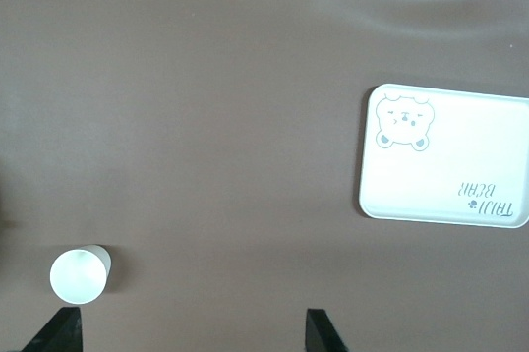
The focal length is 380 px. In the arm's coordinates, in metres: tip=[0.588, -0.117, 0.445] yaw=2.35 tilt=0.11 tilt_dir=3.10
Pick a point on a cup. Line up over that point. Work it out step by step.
Cup: at (80, 271)
Where the gripper would land: (190, 219)
Gap right in the image ~ -0.154 m
Gap up in the image ~ -0.059 m
Image right, in the arm's axes = (cos(yaw), sin(yaw)) = (cos(2.35), sin(2.35)) = (-0.703, 0.711)
Image up, in the arm's axes = (-sin(yaw), cos(yaw)) = (-0.711, -0.703)
Move = gap right * image right + gap up * image up = -0.154 * (-0.703, 0.711) + (-0.059) * (-0.711, -0.703) = (0.150, -0.068) m
Target = tip + move = (0.588, -0.117) + (0.150, -0.068) = (0.738, -0.185) m
Length of the move = sqrt(0.150**2 + (-0.068)**2) = 0.165 m
Already lined up (within 0.02 m)? 0.165 >= 0.02, so no
